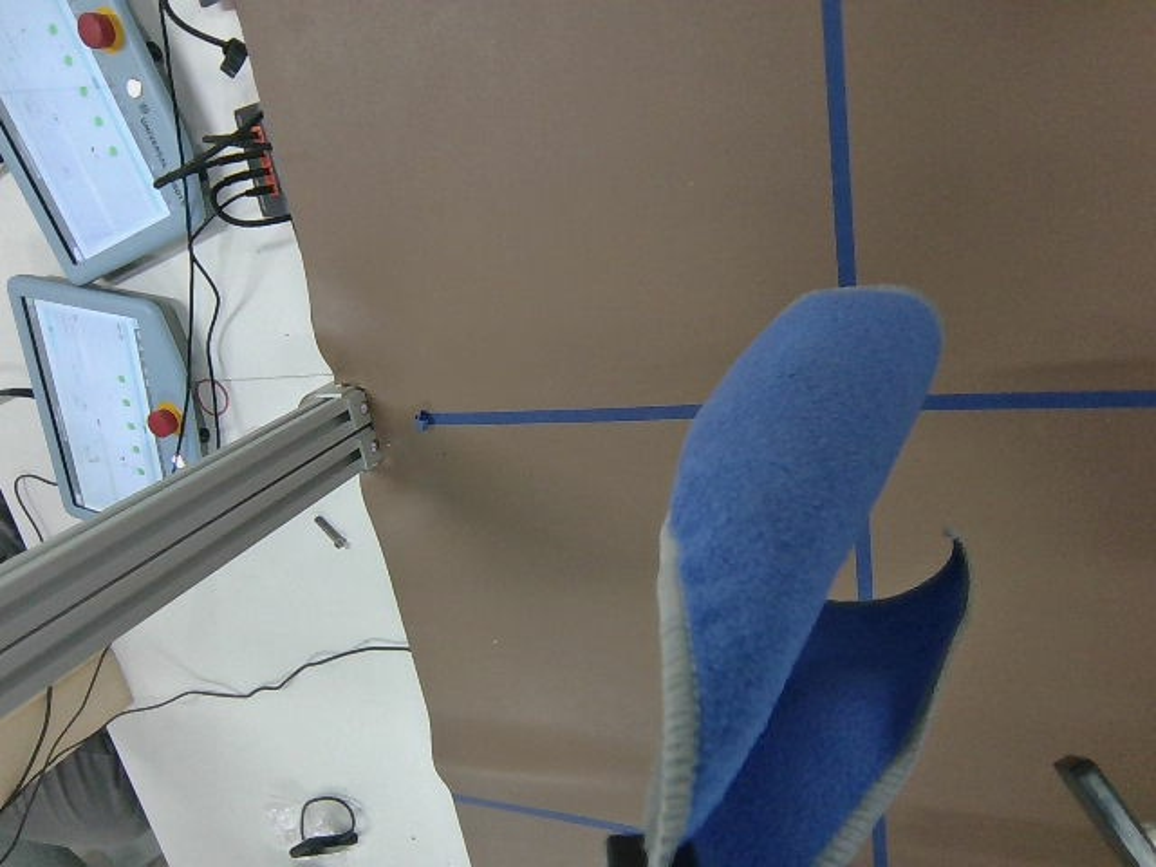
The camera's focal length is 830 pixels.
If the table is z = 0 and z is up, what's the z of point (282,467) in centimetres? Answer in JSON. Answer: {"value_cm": 10.8}
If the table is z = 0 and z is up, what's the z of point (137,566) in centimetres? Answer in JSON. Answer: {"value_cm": 23.1}
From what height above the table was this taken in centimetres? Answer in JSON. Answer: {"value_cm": 51.8}
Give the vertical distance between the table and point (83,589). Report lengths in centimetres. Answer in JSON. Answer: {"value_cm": 26.5}
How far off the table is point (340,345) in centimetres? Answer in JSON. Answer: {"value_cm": 0.0}
